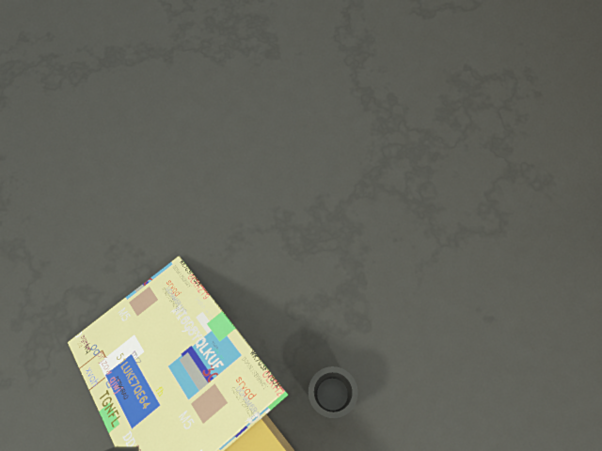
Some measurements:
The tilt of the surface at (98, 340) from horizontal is 25 degrees.
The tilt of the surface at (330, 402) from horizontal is 1 degree.
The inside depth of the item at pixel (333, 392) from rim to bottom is 28 millimeters.
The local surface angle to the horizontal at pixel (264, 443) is 0 degrees.
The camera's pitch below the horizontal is 71 degrees.
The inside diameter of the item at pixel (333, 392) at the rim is 24 millimeters.
